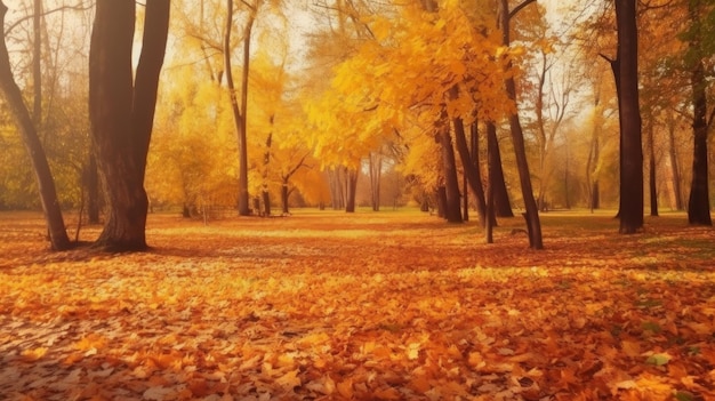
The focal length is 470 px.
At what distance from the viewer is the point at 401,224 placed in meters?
22.1

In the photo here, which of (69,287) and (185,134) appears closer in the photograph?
(69,287)

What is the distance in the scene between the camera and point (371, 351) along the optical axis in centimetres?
371

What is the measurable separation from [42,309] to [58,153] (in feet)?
46.7

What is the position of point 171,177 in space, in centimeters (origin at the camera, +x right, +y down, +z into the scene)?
(-993, -122, 2494)

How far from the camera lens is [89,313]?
5.13 meters

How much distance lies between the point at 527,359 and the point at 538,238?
296 inches

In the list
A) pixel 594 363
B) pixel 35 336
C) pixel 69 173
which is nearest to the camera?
pixel 594 363

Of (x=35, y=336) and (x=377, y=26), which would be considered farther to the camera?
(x=377, y=26)

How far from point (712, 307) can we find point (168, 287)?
6.44 metres

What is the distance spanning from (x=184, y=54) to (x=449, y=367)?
88.4ft

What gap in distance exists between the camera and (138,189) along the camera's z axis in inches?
399

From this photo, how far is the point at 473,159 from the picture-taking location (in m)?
16.7

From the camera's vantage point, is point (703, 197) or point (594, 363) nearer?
point (594, 363)

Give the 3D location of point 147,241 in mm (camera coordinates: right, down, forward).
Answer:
(-5749, 1128, 12789)

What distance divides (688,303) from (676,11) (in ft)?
49.4

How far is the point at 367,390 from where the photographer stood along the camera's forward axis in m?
2.96

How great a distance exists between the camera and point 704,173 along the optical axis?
14711 millimetres

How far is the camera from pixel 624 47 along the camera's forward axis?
11.7 m

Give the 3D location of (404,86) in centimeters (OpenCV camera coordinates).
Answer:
(90, -217, 887)

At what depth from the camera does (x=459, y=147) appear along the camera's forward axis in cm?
1362

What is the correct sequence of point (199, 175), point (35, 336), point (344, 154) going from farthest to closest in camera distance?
1. point (199, 175)
2. point (344, 154)
3. point (35, 336)

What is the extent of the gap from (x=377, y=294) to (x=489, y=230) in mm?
6729
